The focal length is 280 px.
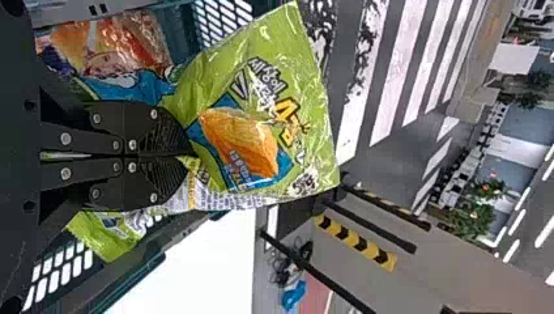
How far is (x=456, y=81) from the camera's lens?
17.364 ft

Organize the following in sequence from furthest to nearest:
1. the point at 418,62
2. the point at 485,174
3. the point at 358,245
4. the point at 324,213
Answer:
the point at 485,174 > the point at 418,62 > the point at 324,213 > the point at 358,245

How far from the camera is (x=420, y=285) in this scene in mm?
2210

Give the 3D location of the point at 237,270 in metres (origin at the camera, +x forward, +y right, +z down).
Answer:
(0.640, -0.090, 0.259)

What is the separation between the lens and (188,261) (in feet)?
1.68

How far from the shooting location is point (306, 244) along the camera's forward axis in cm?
280.4

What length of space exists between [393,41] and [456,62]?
2870mm

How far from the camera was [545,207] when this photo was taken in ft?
25.64

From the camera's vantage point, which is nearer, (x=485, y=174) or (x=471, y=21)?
(x=471, y=21)

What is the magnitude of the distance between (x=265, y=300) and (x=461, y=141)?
978.5 centimetres

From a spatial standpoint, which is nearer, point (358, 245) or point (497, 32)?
point (358, 245)

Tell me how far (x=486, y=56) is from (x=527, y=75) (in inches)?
312.87

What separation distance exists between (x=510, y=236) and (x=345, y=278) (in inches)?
399.61

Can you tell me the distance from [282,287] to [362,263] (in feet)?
2.57

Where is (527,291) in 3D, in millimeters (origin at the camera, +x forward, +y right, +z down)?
(2190, 1945, 1054)

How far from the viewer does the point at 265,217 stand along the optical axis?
2.09 meters

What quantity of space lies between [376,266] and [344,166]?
0.95 metres

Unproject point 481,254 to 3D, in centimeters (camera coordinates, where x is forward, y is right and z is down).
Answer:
(249.5, 181.6, 87.9)

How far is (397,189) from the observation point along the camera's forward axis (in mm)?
4970

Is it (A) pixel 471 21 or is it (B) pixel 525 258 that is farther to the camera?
(B) pixel 525 258

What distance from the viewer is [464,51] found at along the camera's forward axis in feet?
15.92

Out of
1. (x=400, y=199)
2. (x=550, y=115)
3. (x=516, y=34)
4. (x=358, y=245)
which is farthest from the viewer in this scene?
(x=550, y=115)

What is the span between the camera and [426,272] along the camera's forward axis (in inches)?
90.86
